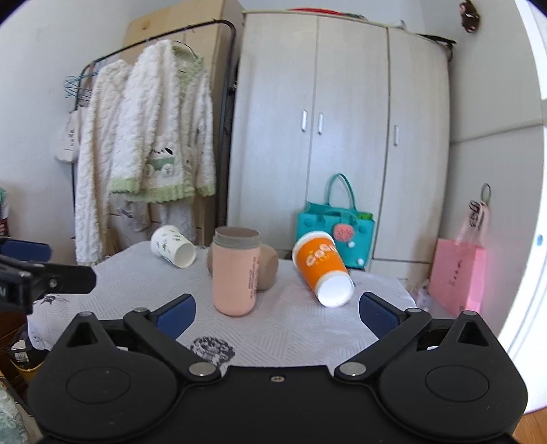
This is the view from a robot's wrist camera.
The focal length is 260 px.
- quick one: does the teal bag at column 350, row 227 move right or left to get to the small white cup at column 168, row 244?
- left
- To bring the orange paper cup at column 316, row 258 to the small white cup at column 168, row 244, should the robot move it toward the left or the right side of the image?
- left
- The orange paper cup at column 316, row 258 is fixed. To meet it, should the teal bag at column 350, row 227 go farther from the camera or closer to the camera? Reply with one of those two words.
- closer
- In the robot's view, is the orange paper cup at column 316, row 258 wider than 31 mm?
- yes
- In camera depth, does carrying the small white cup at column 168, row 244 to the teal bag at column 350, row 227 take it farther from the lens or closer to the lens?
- farther
